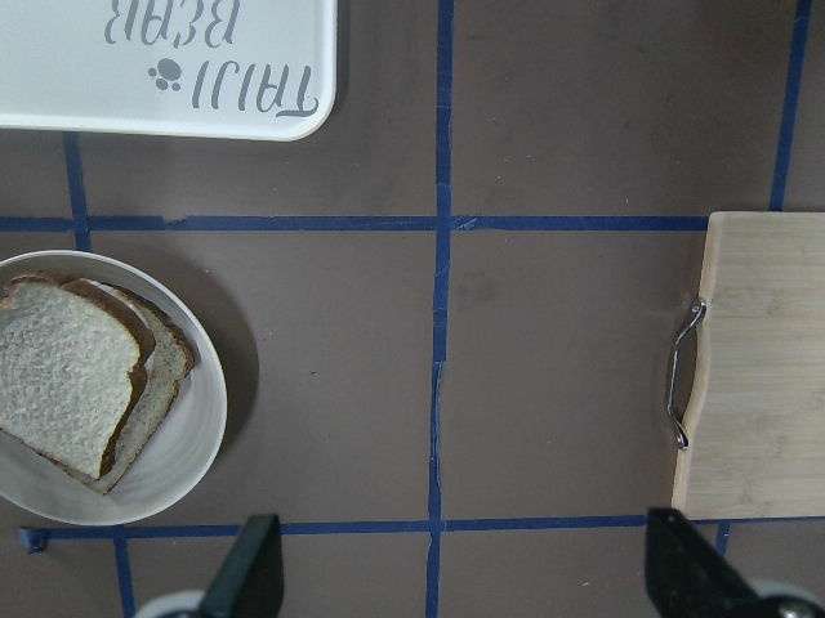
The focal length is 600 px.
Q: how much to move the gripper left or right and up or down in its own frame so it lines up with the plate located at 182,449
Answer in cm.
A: The gripper should go 18.3 cm left and 7.6 cm down.
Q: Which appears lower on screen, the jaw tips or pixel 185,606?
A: In the 2D image, pixel 185,606 appears lower than the jaw tips.
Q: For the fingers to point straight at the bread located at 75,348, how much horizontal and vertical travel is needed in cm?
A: You'd go 22.7 cm left and 0.9 cm up.
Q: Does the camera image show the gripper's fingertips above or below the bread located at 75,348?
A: In the camera image, the gripper's fingertips are below the bread located at 75,348.
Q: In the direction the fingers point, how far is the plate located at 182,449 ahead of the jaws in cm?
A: It's 27.2 cm.
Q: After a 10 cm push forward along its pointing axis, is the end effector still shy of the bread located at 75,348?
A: yes
